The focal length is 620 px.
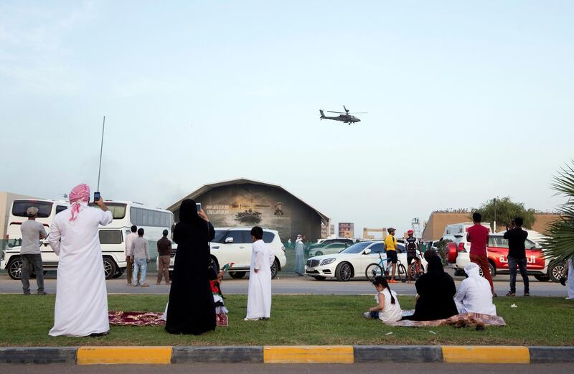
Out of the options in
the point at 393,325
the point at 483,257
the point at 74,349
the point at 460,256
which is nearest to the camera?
the point at 74,349

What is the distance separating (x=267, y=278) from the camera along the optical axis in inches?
396

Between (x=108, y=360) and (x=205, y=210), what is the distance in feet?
178

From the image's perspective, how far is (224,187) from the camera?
6288 cm

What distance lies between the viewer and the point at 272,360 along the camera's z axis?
693 cm

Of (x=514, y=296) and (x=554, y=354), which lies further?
(x=514, y=296)

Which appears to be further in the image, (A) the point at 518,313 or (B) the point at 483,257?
(B) the point at 483,257

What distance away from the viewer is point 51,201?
80.5ft

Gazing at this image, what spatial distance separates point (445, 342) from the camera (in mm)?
7434

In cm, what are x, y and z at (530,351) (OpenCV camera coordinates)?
(282, 190, 712)

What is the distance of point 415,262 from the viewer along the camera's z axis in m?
21.4

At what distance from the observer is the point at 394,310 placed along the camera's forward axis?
934 cm

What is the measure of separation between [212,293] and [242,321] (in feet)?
4.53

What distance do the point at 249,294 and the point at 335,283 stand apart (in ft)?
37.9

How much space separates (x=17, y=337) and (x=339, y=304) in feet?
20.2

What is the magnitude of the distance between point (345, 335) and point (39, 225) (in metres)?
8.87

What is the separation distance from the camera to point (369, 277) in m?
21.6

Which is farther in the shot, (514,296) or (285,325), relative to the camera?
(514,296)

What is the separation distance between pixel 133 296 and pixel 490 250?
552 inches

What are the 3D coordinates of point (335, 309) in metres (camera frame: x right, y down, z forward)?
(0.88, 2.22, 11.23)

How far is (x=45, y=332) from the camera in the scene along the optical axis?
8219 mm

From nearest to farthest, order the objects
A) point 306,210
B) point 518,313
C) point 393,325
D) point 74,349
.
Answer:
point 74,349 < point 393,325 < point 518,313 < point 306,210

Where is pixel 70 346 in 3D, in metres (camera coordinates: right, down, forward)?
(-2.48, 1.82, 7.05)
